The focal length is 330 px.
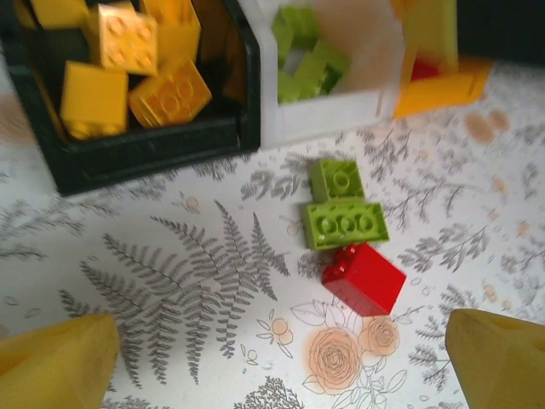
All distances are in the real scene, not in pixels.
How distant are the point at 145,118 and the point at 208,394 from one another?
0.559ft

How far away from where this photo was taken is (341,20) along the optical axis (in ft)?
0.92

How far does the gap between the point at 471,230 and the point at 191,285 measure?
0.25 m

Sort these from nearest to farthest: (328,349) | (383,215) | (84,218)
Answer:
1. (84,218)
2. (328,349)
3. (383,215)

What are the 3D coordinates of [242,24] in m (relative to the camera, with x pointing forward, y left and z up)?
(0.189, 0.019, 0.104)

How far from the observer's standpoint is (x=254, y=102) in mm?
202

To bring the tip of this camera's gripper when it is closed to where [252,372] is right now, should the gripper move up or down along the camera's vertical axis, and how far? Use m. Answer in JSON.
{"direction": "down", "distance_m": 0.068}

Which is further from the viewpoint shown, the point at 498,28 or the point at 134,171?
the point at 134,171

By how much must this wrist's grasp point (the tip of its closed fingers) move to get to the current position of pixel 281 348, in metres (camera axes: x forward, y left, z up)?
(0.117, -0.002, -0.057)

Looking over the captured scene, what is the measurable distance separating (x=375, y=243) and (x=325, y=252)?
0.04 metres

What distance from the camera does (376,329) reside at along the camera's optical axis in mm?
237

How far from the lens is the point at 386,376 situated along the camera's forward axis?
227mm

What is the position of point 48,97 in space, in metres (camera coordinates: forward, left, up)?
(0.153, 0.106, 0.050)

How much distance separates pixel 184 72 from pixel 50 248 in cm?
13.5

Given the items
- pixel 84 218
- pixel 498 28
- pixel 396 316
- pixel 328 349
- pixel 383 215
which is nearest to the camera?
pixel 498 28

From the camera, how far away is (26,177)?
0.644 ft

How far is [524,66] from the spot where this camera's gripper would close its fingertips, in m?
0.11

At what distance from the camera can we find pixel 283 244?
23.6cm

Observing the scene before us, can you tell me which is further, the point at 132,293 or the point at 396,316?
the point at 396,316

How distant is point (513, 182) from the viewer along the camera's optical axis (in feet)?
1.13

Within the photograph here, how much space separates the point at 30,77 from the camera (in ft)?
0.46

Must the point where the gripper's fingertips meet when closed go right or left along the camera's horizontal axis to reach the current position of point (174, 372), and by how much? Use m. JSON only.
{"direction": "left", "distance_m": 0.059}

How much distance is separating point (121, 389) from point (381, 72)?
0.28 m

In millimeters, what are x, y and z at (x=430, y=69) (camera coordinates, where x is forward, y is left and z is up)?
(304, -143, 125)

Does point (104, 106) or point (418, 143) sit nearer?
point (104, 106)

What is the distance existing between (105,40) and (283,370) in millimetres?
224

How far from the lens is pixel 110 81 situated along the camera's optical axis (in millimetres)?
197
